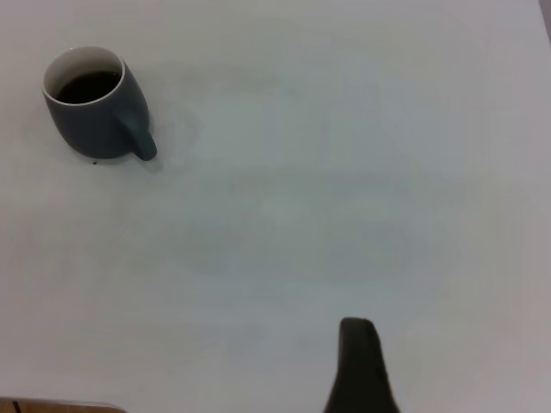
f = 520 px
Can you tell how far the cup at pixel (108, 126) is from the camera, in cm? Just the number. 51.8
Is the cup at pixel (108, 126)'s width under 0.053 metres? no
